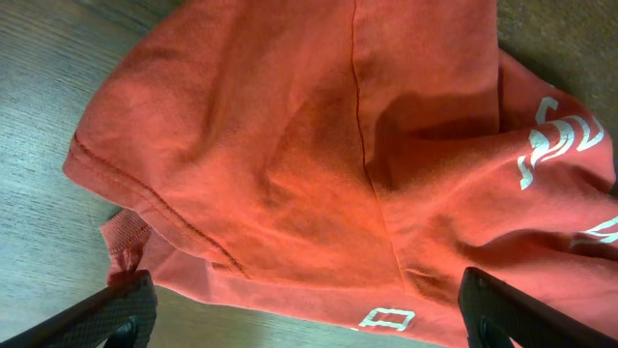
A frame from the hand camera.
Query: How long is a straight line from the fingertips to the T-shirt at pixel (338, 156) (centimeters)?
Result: about 7.5 centimeters
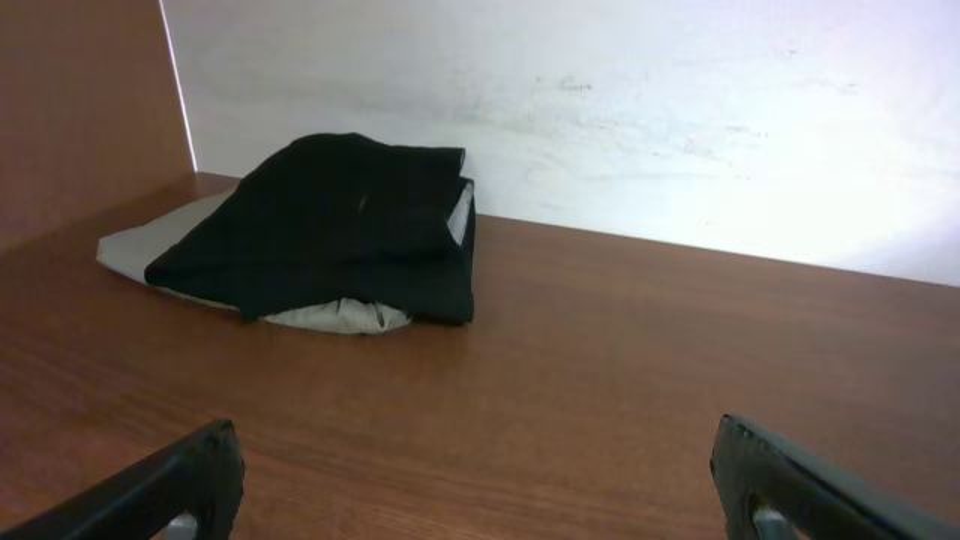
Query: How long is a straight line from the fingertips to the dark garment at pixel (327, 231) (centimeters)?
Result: about 39.2 centimeters
